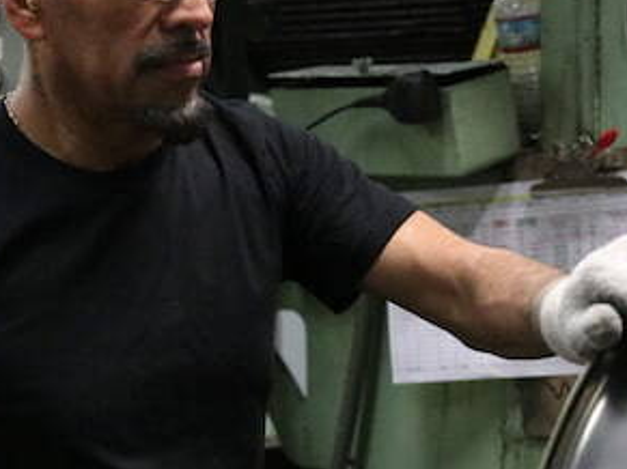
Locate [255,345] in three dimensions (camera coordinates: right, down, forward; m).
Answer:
(-0.06, 0.11, 1.96)

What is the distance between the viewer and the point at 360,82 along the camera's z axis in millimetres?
3056

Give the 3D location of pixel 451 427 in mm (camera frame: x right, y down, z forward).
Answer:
(209, 293, 3101)

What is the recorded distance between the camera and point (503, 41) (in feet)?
10.1

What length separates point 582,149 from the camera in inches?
117

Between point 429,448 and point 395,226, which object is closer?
point 395,226

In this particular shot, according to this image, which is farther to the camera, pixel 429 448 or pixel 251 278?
pixel 429 448

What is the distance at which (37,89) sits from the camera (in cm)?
192

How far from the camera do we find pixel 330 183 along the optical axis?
2.03 m

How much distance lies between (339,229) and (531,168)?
1051 millimetres

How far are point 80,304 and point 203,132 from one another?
0.79 feet

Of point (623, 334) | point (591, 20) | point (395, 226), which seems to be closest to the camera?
point (623, 334)

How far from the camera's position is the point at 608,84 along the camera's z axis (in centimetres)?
295

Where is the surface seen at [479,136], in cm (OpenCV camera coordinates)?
(24, -14, 295)

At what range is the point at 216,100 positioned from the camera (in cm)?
208

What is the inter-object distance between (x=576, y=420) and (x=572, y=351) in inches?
3.5

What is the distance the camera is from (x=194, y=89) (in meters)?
1.88

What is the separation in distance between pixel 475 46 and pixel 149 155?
4.63ft

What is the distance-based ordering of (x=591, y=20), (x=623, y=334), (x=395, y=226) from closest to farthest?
(x=623, y=334) → (x=395, y=226) → (x=591, y=20)

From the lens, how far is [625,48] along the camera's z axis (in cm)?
293

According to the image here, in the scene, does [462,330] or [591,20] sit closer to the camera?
[462,330]

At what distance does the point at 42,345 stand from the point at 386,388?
4.53 ft

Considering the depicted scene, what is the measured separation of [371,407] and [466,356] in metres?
0.24
